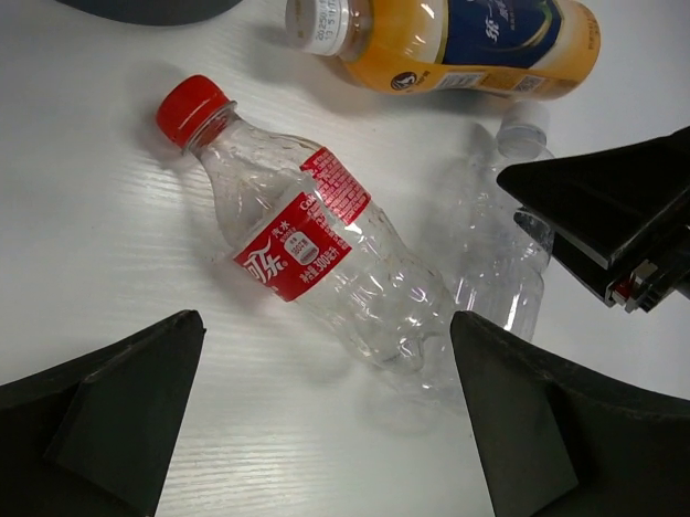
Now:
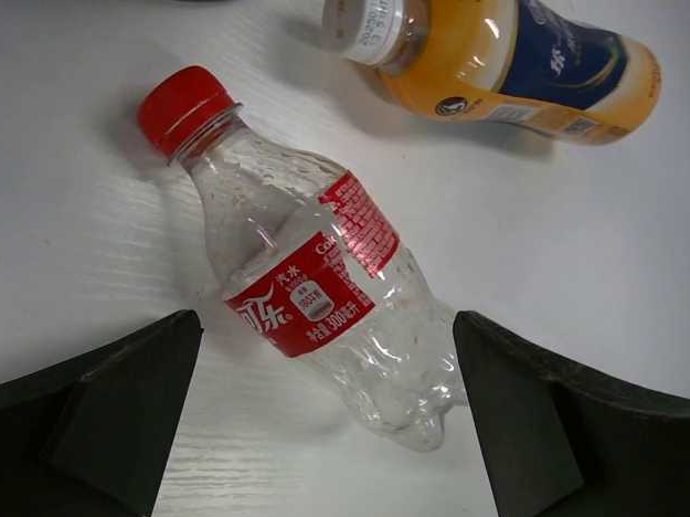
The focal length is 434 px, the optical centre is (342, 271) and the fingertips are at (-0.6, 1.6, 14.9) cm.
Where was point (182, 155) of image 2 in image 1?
[192, 145]
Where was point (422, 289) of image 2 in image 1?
[392, 237]
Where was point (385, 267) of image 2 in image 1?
[358, 218]
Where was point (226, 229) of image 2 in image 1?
[231, 200]
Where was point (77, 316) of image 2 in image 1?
[122, 283]
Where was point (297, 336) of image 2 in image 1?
[293, 279]
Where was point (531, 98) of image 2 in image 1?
[474, 65]
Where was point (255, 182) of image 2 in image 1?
[250, 161]
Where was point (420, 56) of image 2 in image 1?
[369, 43]
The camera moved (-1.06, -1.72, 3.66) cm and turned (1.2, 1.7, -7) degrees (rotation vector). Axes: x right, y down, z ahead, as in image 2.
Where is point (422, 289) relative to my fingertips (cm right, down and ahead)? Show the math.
Same point in image 1: (392, 237)
Lens distortion: small
With the camera's turn undone = (392, 237) rotated by (-1.2, -1.7, 7) degrees = (382, 252)
Disparity in x = 382 - 422 = -40 px
Pixels from centre = 382 - 342 = 40 px
Depth = (focal length · move right - pixels from centre · move ahead) / disparity = (434 · (-1.06) - 40 · 3.66) / (-40) = (-460.04 - 146.4) / (-40) = -606.44 / (-40) = 15.2 cm
Right of the camera = (x - centre x) · depth / focal length = (422 - 342) · 15.2 / 434 = 2.8 cm
Down from the camera = (y - centre y) · depth / focal length = (289 - 271) · 15.2 / 434 = 0.6 cm
From the fingertips = (right, down, depth) - fingertips = (2.8, 0.6, 15.2) - (-0.6, 1.6, 14.9) = (3.4, -1.0, 0.3) cm
Between the fingers? maybe
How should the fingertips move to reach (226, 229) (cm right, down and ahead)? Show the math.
Same point in image 1: (231, 200)
Lens distortion: small
With the camera's turn undone = (231, 200) rotated by (-1.2, -1.7, 7) degrees = (227, 195)
Disparity in y = 195 - 229 = -34 px
Pixels from centre = 195 - 271 = -76 px
Depth = (focal length · move down - pixels from centre · move ahead) / disparity = (434 · (-1.72) - (-76) · 3.66) / (-34) = (-746.48 - (-278.16)) / (-34) = -468.32 / (-34) = 13.8 cm
Right of the camera = (x - centre x) · depth / focal length = (226 - 342) · 13.8 / 434 = -3.7 cm
Down from the camera = (y - centre y) · depth / focal length = (229 - 271) · 13.8 / 434 = -1.3 cm
From the fingertips = (right, down, depth) - fingertips = (-3.7, -1.3, 13.8) - (-0.6, 1.6, 14.9) = (-3.1, -2.9, -1.1) cm
Between the fingers? no
